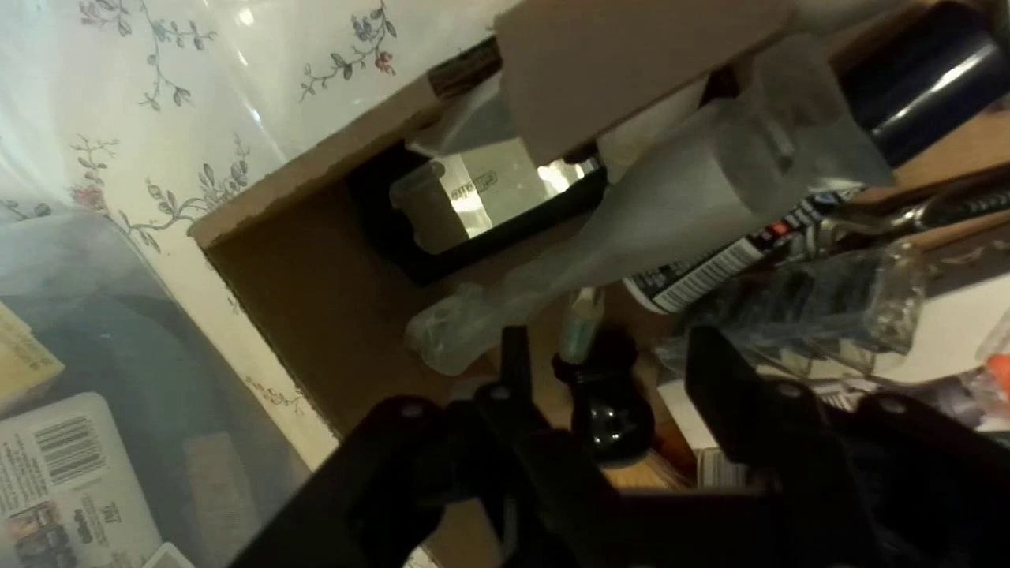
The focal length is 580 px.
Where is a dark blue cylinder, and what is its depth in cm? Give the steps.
Location: (922, 83)
Opposite edges: (898, 36), (959, 125)
Size in the image = √((959 - 898)² + (125 - 36)²) = 108 px
Physical size ≈ 3.0 cm
Distance = focal length × physical size / size in the image = 580 × 3.0 / 108 = 16.1 cm
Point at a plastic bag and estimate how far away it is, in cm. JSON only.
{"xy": [671, 198], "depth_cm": 15.9}
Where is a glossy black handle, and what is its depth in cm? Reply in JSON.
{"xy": [612, 426], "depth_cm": 23.1}
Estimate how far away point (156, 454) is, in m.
0.279
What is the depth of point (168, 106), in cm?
26.8
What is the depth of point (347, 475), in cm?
9.8
